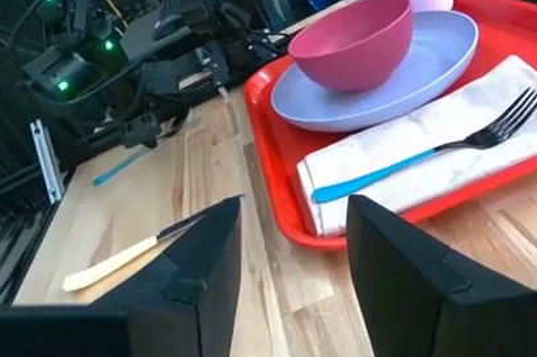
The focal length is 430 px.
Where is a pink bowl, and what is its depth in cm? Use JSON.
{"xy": [346, 50], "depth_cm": 43.9}
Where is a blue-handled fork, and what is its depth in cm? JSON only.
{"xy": [500, 128], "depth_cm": 35.3}
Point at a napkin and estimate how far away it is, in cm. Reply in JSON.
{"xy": [460, 113], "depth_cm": 39.4}
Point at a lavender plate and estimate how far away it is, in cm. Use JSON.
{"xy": [320, 109], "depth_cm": 51.8}
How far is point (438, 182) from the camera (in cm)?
33.4
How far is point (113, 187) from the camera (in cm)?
63.9
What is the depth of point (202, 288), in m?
0.062
